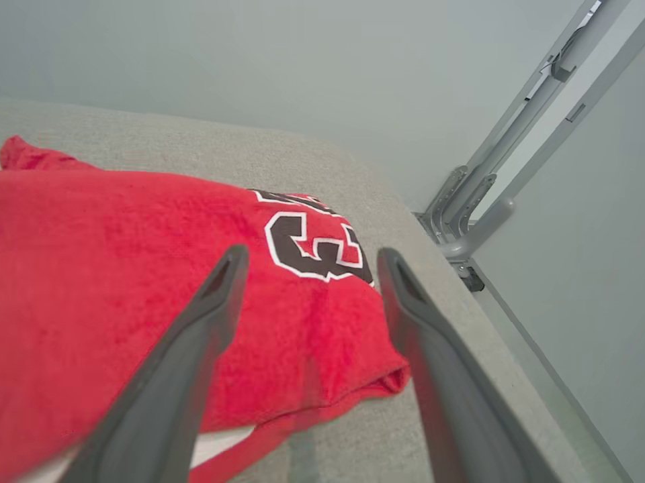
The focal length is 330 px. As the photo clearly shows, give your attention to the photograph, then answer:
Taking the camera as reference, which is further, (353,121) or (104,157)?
(353,121)

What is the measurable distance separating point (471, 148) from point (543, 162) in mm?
212

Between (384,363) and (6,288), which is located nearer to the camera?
(6,288)

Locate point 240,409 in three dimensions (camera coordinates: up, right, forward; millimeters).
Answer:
(-67, -33, 130)

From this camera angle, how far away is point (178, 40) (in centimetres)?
47.6

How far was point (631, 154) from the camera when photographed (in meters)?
0.46

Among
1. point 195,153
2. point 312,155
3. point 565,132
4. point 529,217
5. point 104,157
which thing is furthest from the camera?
point 529,217

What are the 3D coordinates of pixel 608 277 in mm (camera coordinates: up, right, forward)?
(-53, 421, 477)

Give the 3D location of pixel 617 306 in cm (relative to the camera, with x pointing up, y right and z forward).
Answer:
(-9.6, 42.8, 46.9)

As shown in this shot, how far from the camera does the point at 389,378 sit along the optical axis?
175 millimetres

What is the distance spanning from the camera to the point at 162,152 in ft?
0.84

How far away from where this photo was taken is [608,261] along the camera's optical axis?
0.48m

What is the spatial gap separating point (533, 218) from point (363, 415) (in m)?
0.62

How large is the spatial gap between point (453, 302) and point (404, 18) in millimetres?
514

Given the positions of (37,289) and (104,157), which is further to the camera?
(104,157)

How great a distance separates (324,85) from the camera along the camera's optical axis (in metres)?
0.59

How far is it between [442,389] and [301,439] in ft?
0.33

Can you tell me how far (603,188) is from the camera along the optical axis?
49.6 cm

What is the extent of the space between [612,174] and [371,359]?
0.55m

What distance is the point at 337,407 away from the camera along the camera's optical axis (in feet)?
0.51

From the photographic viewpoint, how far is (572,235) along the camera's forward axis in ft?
1.75

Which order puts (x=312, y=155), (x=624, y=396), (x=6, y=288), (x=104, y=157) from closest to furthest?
(x=6, y=288), (x=104, y=157), (x=312, y=155), (x=624, y=396)

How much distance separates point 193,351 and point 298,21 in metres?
0.57
